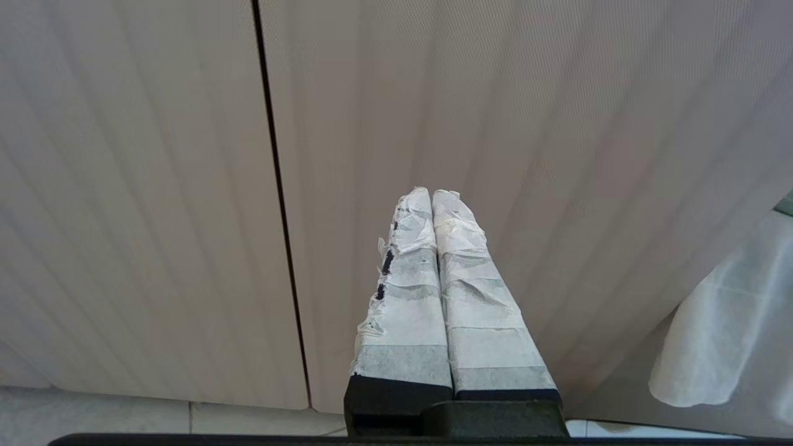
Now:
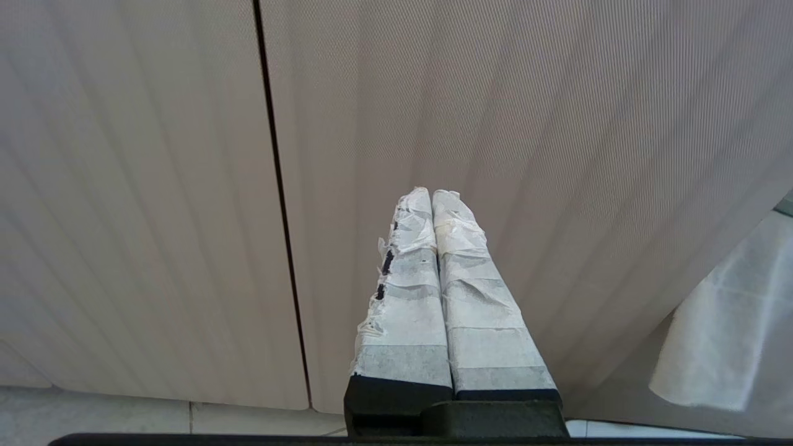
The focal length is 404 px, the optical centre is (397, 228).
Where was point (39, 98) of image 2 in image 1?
[37, 98]
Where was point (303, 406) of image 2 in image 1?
[303, 406]
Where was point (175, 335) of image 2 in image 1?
[174, 335]
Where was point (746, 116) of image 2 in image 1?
[746, 116]
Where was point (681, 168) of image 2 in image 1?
[682, 168]
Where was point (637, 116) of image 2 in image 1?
[637, 116]
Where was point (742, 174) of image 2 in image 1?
[742, 174]
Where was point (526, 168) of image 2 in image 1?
[527, 168]
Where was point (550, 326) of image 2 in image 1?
[550, 326]
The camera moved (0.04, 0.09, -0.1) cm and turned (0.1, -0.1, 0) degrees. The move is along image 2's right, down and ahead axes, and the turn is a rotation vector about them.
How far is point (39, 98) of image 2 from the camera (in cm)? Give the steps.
Match in image 1: (37, 98)
Lens distortion: small
Corrected for the turn = (37, 98) rotated by (-0.1, 0.1, 0) degrees = (38, 99)
Parallax in x = 38 - 39 = -1 px, too small to triangulate
Estimated depth: about 30.0 cm
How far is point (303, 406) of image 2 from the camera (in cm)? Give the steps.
Match in image 1: (303, 406)
Lens distortion: small
Corrected for the turn = (303, 406) rotated by (-0.1, 0.1, 0) degrees = (304, 407)
Parallax in x = 304 - 303 = 1 px, too small to triangulate
Estimated depth: about 68.8 cm
